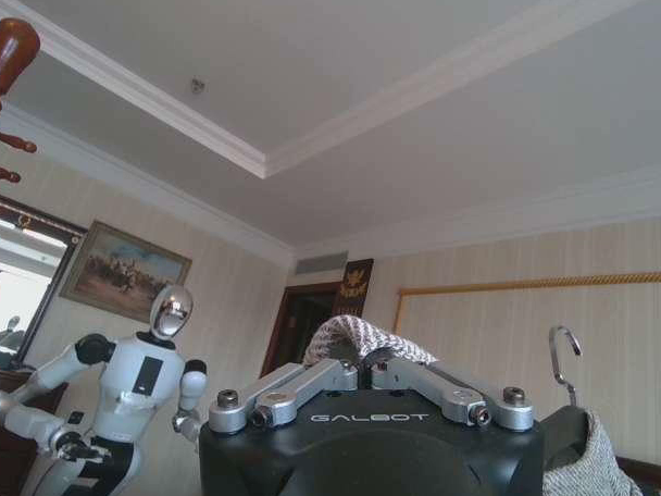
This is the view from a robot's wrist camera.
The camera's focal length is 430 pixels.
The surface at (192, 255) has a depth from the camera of 12.2 feet.
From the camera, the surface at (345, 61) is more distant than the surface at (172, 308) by 1.1 feet.
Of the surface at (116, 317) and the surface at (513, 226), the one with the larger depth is the surface at (116, 317).
